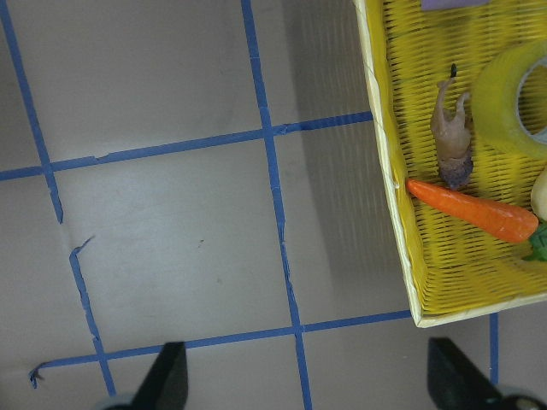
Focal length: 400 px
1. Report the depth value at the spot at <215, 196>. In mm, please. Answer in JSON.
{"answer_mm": 437}
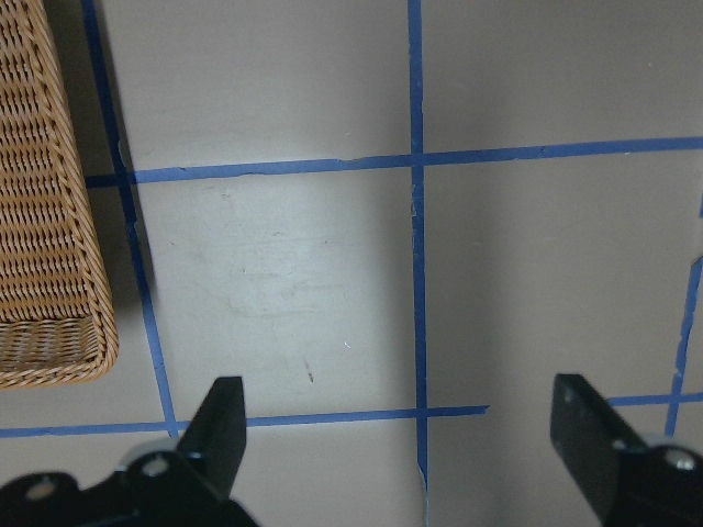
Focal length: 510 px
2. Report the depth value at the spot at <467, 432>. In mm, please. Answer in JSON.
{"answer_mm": 490}
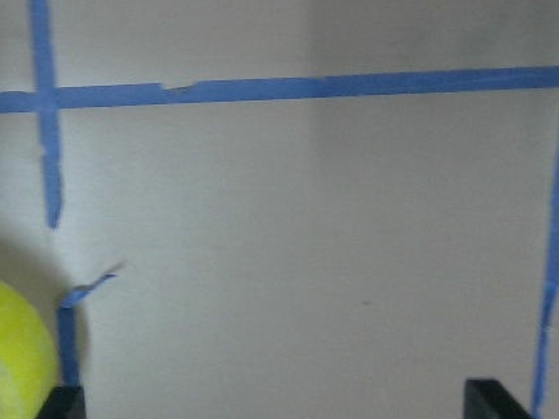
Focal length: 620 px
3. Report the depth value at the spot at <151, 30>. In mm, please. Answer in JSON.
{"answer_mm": 272}
